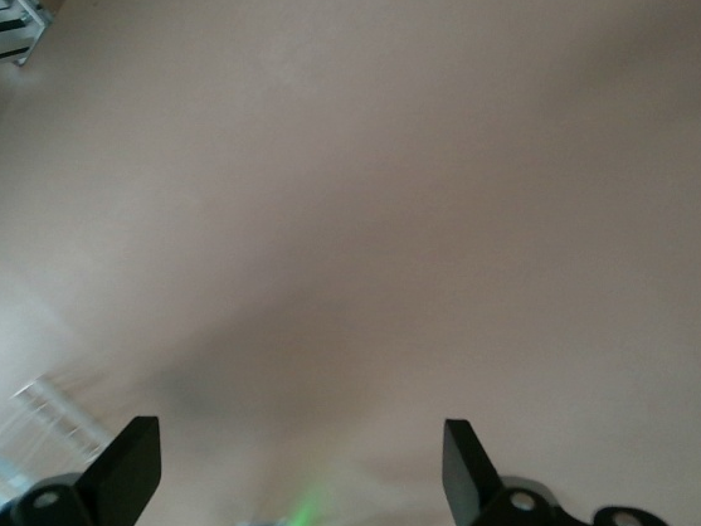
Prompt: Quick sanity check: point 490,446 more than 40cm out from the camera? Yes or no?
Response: yes

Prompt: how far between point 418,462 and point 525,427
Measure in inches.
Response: 7.8in

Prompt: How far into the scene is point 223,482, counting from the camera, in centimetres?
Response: 103.7cm

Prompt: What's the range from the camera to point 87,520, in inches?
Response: 4.1in

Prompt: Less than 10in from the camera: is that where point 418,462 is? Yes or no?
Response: no

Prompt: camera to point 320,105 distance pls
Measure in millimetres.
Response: 500mm

